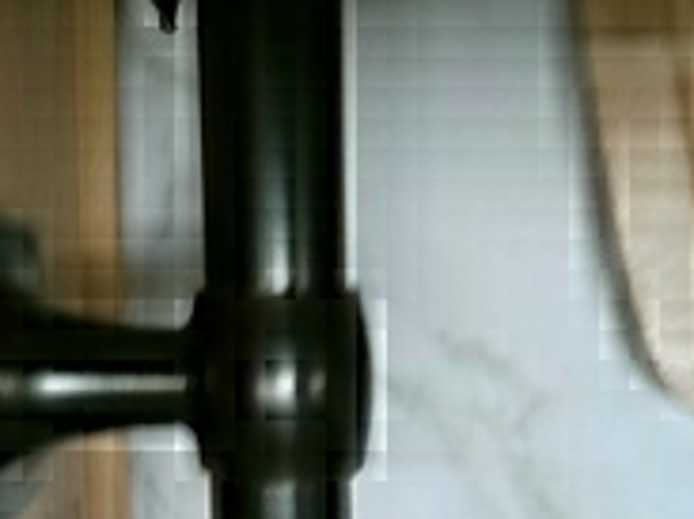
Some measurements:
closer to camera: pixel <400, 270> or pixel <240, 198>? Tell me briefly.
Looks like pixel <240, 198>.
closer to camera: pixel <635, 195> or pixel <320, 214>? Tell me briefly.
Looks like pixel <320, 214>.
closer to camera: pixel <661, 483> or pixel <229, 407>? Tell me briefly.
Looks like pixel <229, 407>.
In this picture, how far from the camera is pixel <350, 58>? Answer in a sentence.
It's about 252 mm away.
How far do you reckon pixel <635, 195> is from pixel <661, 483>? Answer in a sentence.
It comes to 64 mm.
